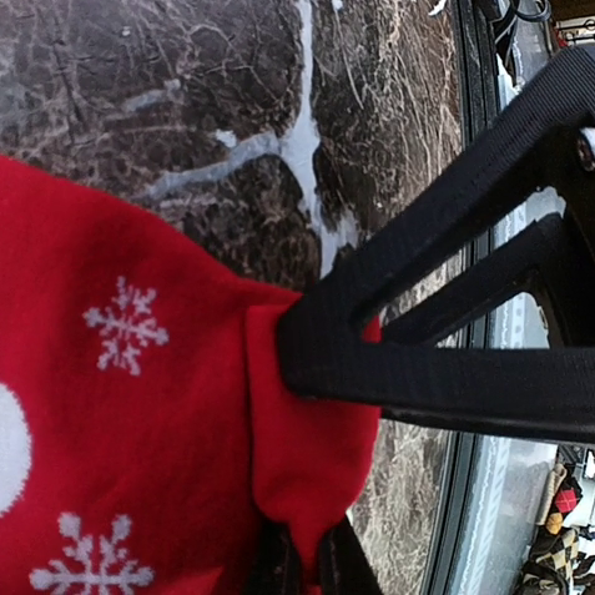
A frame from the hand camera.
<question>How far do the arm's fingertips sit from the red snowflake sock (centimetres)?</question>
<answer>5.5 cm</answer>
